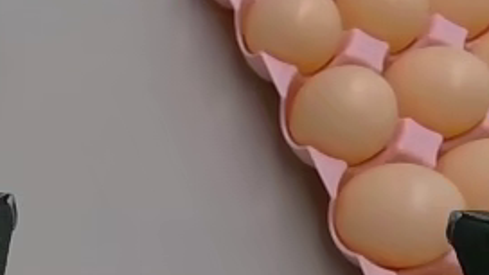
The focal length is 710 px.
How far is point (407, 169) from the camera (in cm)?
26.1
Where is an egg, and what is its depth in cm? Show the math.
Position in the image: (394, 207)
Edges: (379, 262), (412, 166)
Size in pixels = √((412 - 379)² + (262 - 166)²) = 102 px
Actual size ≈ 3.8 cm
Distance from the camera = focal length × actual size / size in pixels = 710 × 3.8 / 102 = 26.5 cm
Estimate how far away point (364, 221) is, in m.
0.258
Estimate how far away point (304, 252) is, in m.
0.285
